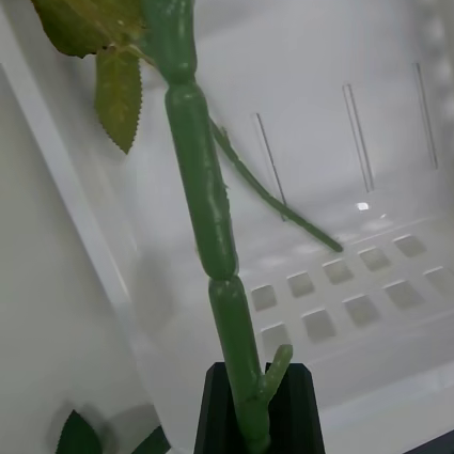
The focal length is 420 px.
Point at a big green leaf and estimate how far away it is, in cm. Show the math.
Location: (77, 447)
Opposite edges: (57, 449), (96, 435)
Size in the image = sqrt((96 - 57)^2 + (449 - 435)^2) = 41 px
True size: about 3.0 cm
Depth = focal length * true size / size in the image = 420 * 3.0 / 41 = 30.7 cm
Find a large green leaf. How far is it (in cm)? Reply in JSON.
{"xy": [152, 449], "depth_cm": 31.7}
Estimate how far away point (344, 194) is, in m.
0.279
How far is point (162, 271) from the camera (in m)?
0.279
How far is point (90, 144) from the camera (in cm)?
25.4
